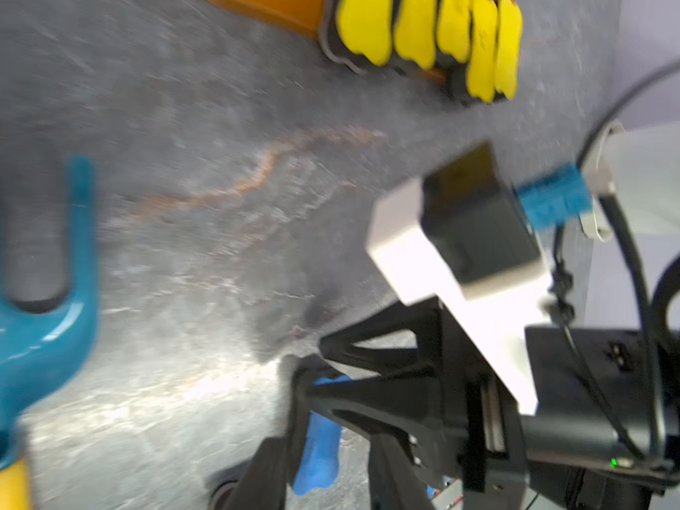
[request] Length of the straight line joining the point at (x=194, y=395) and the yellow erasers at (x=362, y=15), in millimeters?
[reply] 215 mm
[request] Given the point at (x=248, y=398) and the point at (x=223, y=23), return the one closer to the camera.
[reply] the point at (x=223, y=23)
[request] Give me the range from the camera to the yellow erasers at (x=362, y=15). I need it in millimeters.
[reply] 188 mm
[request] What is the depth value of the point at (x=477, y=49), in millimeters?
[reply] 258 mm
[request] From this vantage point, how far off is the point at (x=12, y=218), in millimeters?
[reply] 125 mm
[request] How far away does the point at (x=147, y=321) sit from the point where this was shot, in millimeters?
[reply] 159 mm
